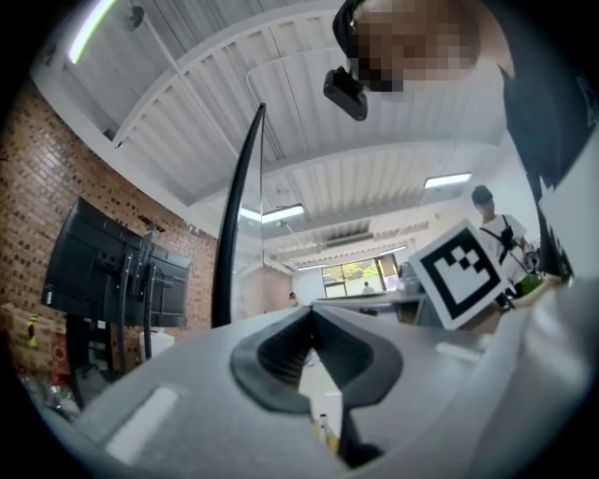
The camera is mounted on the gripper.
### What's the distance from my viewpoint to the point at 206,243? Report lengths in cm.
215.7 cm

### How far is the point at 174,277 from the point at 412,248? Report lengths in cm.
515.3 cm

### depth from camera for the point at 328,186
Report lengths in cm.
204.1 cm

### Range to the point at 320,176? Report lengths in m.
1.849 m

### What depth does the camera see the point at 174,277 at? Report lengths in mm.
1218 mm

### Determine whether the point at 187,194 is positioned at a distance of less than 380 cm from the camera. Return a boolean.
true

